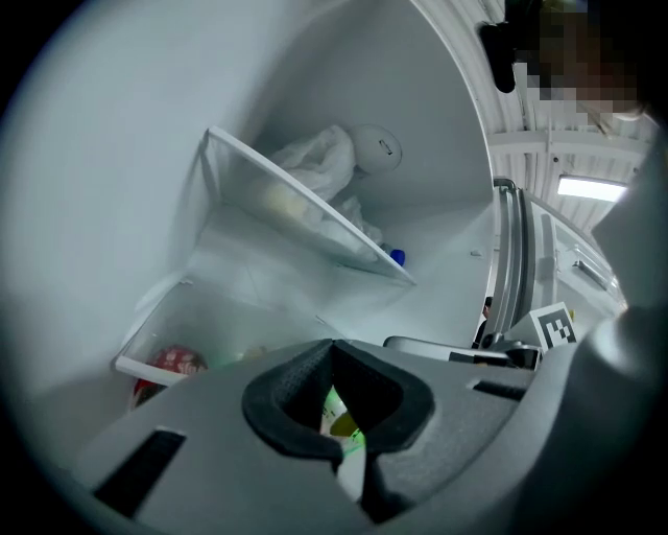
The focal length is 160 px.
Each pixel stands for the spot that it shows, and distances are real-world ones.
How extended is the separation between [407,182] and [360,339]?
403 millimetres

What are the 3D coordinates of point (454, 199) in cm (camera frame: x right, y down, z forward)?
(28.3, -15.8, 30.4)

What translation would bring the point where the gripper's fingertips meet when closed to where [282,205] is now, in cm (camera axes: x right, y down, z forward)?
(-9.5, -15.5, 13.6)

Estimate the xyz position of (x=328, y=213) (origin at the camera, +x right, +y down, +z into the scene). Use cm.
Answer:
(-0.7, -6.0, 17.4)

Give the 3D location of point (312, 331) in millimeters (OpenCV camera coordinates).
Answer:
(-72, 213, 486)

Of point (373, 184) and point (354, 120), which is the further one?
point (373, 184)

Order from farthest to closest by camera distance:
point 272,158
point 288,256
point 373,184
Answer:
point 288,256 → point 373,184 → point 272,158

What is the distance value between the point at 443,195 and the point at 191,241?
549mm

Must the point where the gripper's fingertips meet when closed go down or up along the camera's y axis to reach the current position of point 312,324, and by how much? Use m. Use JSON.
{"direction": "down", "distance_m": 0.140}

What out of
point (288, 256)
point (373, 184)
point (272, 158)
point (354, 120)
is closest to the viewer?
point (354, 120)

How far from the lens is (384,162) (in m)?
0.294

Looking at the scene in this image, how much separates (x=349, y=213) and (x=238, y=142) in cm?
22.0

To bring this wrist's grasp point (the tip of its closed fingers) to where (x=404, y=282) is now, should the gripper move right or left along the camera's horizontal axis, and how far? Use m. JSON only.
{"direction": "right", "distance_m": 0.155}

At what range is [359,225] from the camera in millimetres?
284

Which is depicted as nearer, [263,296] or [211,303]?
[211,303]

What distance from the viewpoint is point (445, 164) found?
0.790 feet

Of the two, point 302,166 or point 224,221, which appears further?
point 224,221

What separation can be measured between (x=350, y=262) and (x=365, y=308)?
13.1cm

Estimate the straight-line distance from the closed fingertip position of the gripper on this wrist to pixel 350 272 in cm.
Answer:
37.8

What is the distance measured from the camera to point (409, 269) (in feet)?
1.162

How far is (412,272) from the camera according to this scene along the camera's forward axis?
346 mm

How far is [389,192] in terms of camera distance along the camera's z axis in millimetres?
394

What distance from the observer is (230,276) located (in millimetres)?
348

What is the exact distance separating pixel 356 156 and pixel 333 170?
0.082m

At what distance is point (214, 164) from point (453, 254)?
1.424 feet

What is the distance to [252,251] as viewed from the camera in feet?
1.232

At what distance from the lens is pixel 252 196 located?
0.258 m
